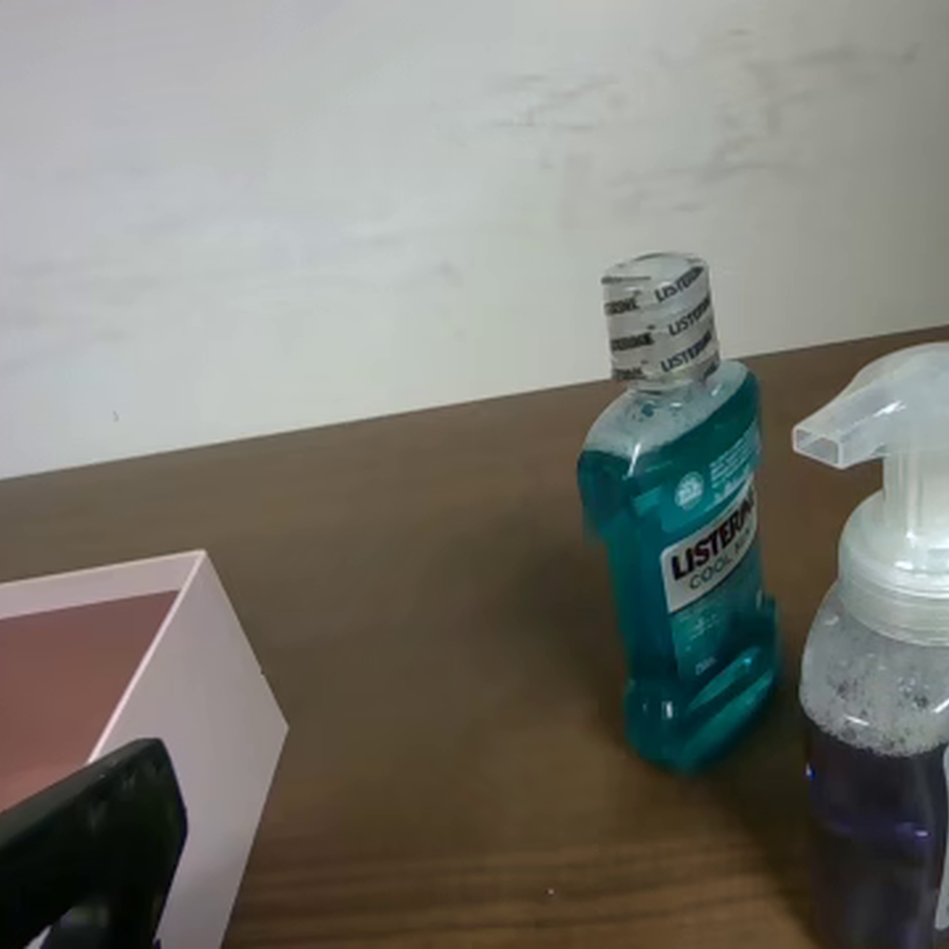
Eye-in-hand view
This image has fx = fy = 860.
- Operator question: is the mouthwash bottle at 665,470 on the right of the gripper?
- yes
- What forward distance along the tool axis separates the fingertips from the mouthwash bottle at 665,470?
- 0.157 m in the pointing direction.
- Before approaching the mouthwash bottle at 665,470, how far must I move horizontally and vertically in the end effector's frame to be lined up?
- It's 0.021 m right and 0.033 m down in the gripper's frame.
